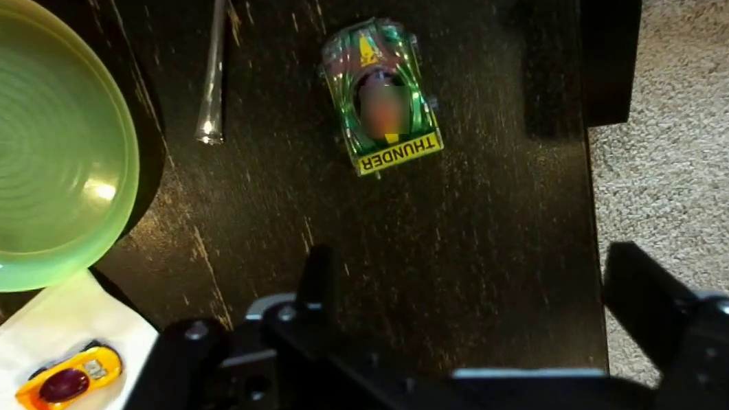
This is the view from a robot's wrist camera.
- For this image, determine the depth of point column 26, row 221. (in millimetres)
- 331 mm
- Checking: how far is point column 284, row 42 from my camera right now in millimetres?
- 303 mm
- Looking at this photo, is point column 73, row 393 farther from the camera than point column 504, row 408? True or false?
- true
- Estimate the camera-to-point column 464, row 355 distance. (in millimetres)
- 370 mm
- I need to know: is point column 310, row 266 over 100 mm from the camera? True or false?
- true
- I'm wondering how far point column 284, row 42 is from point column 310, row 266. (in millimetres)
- 201 mm
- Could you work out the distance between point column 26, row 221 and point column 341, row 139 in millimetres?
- 210 mm
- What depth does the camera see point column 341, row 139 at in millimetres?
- 320 mm
